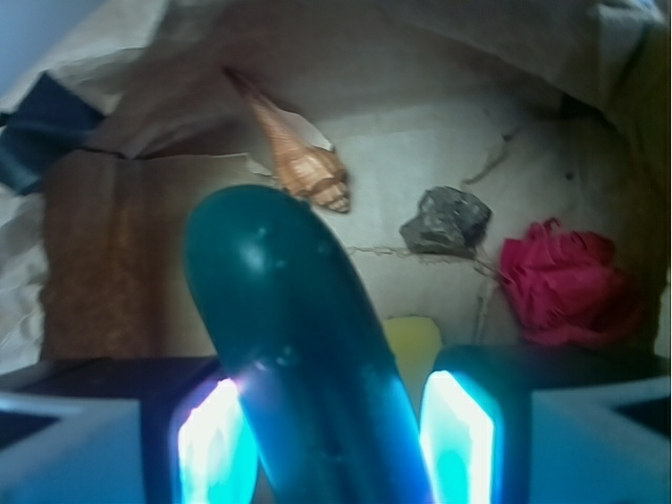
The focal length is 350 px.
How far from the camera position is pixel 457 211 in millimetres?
148

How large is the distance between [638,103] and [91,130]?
17.4cm

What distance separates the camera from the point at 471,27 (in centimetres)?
11.7

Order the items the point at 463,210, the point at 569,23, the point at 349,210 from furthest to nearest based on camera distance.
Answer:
the point at 349,210 → the point at 463,210 → the point at 569,23

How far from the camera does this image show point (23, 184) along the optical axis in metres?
0.098

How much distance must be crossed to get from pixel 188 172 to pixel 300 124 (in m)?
0.071

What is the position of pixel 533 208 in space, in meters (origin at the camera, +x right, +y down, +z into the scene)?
(0.102, -0.023, 0.161)

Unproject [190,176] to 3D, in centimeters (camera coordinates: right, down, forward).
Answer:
(-7.3, -4.6, 19.5)

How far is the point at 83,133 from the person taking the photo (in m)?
0.106

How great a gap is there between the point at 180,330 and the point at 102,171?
96 mm

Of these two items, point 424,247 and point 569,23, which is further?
point 424,247

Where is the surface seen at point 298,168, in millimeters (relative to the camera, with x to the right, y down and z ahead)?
(-10, -41, 160)

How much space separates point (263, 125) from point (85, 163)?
0.090 meters

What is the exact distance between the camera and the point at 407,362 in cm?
15.5

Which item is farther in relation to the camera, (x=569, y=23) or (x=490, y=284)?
(x=490, y=284)

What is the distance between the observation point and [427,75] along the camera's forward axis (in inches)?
6.37

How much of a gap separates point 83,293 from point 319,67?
170 millimetres

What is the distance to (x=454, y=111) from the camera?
167 millimetres

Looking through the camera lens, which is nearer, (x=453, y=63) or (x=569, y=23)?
(x=569, y=23)

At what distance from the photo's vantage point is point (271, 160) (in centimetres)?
17.9

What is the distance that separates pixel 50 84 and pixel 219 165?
97 millimetres

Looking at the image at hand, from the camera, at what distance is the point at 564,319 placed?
12.6cm

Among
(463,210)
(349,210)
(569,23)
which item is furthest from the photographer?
(349,210)
